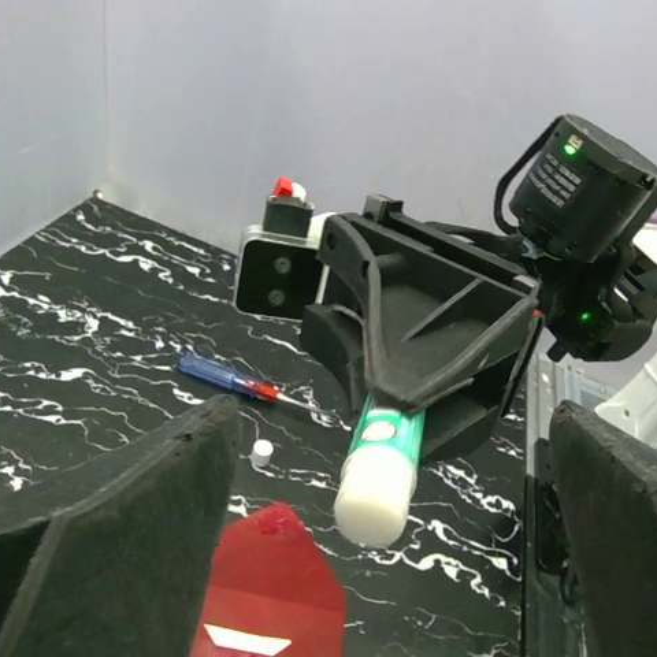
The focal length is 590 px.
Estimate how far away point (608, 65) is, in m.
0.681
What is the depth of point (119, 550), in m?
0.085
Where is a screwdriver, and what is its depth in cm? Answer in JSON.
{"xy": [208, 370], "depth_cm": 68.2}
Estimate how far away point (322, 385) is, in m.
0.747
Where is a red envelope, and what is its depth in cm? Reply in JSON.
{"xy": [277, 602], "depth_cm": 52.1}
